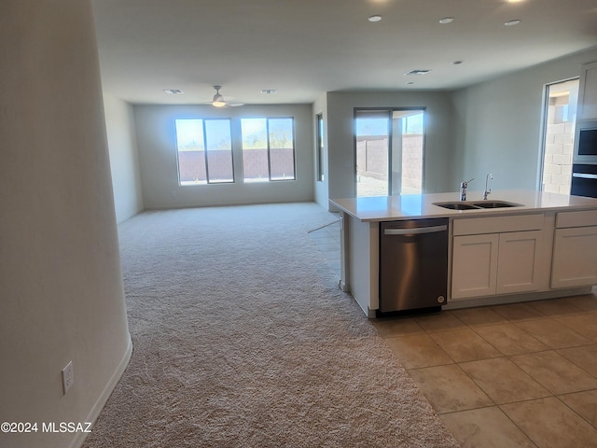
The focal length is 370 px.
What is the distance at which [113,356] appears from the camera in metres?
2.24

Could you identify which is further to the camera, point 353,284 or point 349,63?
point 349,63

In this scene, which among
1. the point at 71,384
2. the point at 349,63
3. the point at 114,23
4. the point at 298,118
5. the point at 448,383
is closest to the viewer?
the point at 71,384

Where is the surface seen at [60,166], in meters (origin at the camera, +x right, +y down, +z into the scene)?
(-1.10, -0.27, 1.70)

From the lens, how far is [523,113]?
6.02 m

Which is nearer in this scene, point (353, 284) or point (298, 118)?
point (353, 284)

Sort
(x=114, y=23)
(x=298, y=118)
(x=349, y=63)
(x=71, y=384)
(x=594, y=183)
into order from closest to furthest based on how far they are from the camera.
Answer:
(x=71, y=384), (x=114, y=23), (x=594, y=183), (x=349, y=63), (x=298, y=118)

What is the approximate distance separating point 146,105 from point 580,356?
9.32 meters

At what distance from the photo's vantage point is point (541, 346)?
2.54m

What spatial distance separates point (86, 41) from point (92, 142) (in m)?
0.57

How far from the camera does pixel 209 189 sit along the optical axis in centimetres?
962

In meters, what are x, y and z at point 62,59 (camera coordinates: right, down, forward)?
(-1.14, -0.80, 1.78)

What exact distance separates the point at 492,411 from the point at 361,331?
1.06 meters

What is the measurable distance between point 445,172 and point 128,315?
24.5 ft

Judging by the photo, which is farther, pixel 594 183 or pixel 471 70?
pixel 471 70

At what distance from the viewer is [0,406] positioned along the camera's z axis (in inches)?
47.5

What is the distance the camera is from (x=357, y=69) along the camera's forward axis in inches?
222

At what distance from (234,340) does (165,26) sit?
118 inches

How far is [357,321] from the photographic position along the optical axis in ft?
9.84

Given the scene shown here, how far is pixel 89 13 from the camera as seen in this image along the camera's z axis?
2.16 metres

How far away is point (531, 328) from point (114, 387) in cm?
295

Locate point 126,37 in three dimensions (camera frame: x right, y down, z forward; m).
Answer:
(-1.79, -1.94, 3.82)

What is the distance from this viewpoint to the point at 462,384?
2.16m
